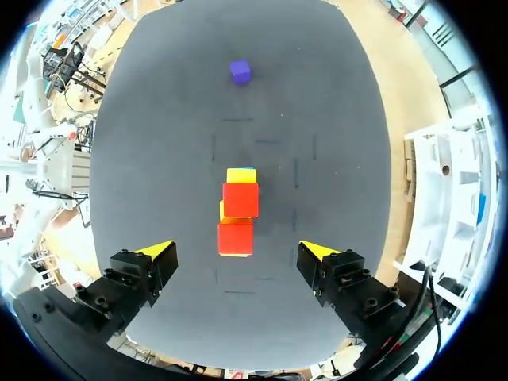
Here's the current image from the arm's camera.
Do you think the red cube at 240,196 is too wide for the gripper fingers if they open to 0.01 m? Return JSON. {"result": true}
Compared with the purple cube at 240,71, is the red cube at 240,196 farther from the camera or closer to it? Return JSON. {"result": "closer"}
Compared to the purple cube at 240,71, which way vertically is the red cube at 240,196 in the image, down or up? Return JSON. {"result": "down"}
